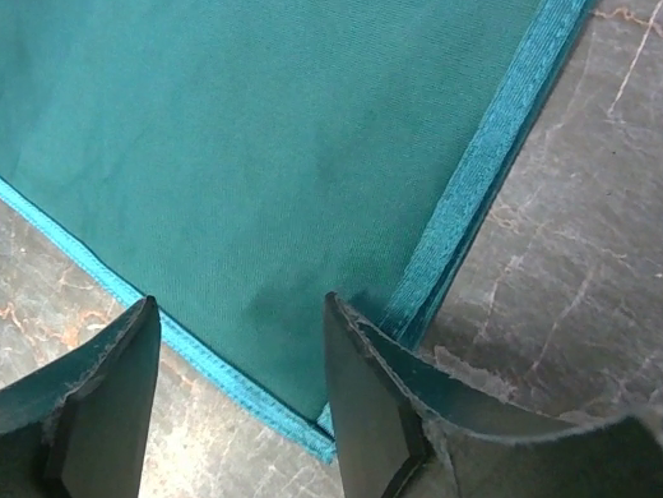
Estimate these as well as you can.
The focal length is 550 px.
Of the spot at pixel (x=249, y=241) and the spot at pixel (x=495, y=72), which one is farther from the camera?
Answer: spot at pixel (x=249, y=241)
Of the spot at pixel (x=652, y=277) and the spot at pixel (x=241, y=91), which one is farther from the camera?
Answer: spot at pixel (x=241, y=91)
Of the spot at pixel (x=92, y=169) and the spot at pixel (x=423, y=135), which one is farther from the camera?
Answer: spot at pixel (x=92, y=169)
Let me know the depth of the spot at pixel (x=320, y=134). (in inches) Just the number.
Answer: 6.2
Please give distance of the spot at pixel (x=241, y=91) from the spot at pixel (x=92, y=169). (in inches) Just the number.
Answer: 2.9
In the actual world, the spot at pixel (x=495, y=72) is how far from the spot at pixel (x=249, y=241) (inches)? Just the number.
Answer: 3.3
